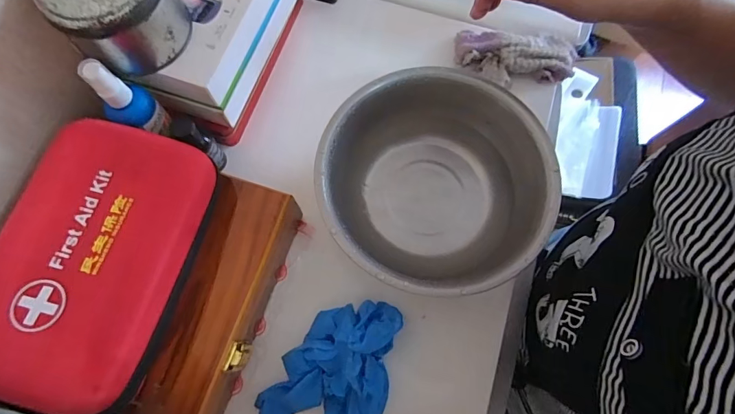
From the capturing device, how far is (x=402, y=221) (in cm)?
40.8

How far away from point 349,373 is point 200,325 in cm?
12.5

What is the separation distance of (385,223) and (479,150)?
0.398ft

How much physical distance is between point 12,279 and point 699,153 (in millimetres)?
488

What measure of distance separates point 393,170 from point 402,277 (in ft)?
0.455

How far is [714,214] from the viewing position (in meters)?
0.249

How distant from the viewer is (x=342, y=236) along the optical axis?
32.9 cm

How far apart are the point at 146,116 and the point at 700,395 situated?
1.381 ft

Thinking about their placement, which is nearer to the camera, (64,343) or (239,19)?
(64,343)

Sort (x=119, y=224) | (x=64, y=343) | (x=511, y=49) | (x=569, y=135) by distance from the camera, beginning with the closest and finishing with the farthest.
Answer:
(x=64, y=343) → (x=119, y=224) → (x=511, y=49) → (x=569, y=135)

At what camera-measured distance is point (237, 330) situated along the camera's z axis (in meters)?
0.321

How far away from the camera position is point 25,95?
0.326 metres

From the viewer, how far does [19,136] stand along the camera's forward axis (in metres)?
0.329

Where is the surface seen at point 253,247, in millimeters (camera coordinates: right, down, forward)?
(-98, 34, 342)

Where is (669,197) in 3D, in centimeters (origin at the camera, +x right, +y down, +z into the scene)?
(21.1, -0.7, 28.0)

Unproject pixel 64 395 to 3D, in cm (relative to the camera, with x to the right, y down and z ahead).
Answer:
(-18.8, 11.7, 25.0)

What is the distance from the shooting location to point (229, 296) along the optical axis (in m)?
0.327

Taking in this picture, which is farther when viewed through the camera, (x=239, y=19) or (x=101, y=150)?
(x=239, y=19)

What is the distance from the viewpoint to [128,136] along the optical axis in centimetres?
31.3

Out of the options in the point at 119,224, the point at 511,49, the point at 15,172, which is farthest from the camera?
the point at 511,49

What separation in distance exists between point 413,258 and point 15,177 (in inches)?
13.66

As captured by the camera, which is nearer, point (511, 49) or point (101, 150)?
point (101, 150)

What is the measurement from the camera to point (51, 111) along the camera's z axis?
1.147 ft
